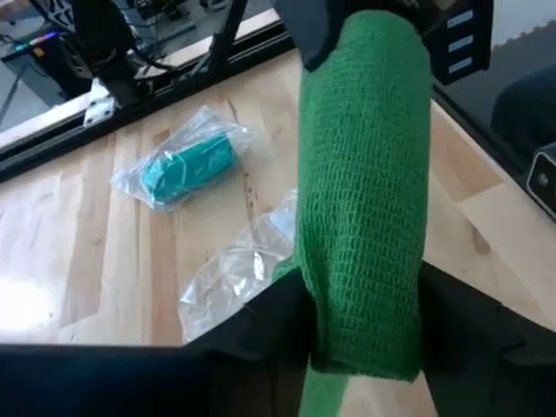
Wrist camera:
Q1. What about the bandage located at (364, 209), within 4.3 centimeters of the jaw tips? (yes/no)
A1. yes

